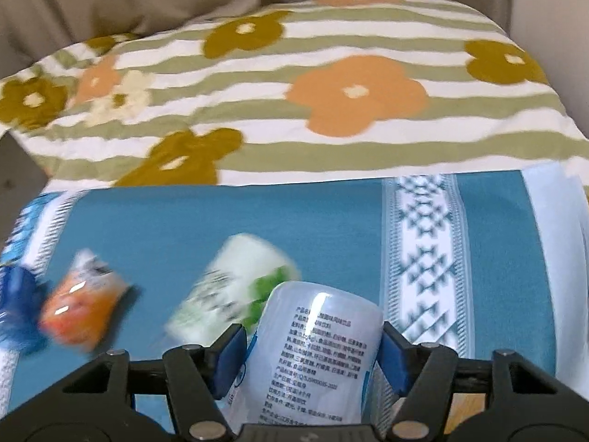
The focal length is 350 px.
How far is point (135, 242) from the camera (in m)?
0.337
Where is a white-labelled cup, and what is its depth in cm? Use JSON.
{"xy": [317, 362], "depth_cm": 11.3}
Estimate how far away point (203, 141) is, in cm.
69.1
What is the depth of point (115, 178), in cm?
70.5
